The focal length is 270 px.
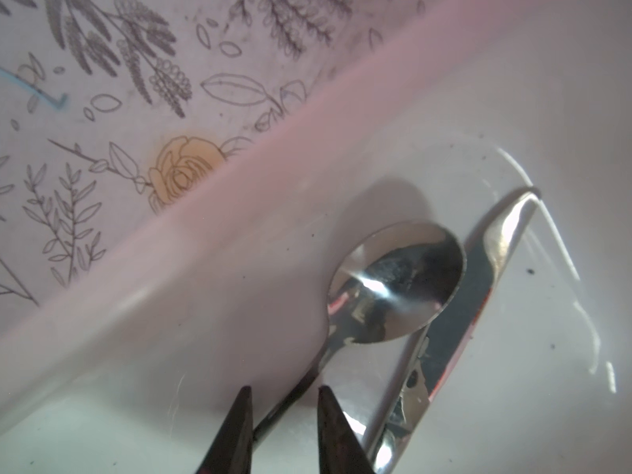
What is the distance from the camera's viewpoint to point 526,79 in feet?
0.330

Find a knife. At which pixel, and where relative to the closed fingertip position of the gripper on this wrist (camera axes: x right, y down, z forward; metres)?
(452, 328), offset (0.062, -0.023, 0.013)

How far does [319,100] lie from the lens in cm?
9.0

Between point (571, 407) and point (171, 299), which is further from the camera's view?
point (571, 407)

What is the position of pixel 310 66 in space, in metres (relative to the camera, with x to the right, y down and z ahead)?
(-0.002, -0.052, 0.088)

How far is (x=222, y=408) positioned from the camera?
9.2 centimetres

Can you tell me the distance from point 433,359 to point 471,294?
2.7 cm

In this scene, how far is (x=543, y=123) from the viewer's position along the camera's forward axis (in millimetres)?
103

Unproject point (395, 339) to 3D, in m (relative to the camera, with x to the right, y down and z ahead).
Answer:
(0.029, 0.036, 0.100)

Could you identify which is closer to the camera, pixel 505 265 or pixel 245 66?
pixel 245 66

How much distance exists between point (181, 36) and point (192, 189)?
44mm

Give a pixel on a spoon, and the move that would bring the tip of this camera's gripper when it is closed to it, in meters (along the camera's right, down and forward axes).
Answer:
(395, 283), offset (0.037, -0.040, 0.000)

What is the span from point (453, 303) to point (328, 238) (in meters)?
0.052

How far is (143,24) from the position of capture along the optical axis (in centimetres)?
7.9

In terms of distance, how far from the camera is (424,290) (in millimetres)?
92

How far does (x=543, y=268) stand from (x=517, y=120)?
0.051 meters

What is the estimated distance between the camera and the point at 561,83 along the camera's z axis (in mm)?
103

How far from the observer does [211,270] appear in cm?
8.8

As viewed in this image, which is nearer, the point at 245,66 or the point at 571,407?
the point at 245,66
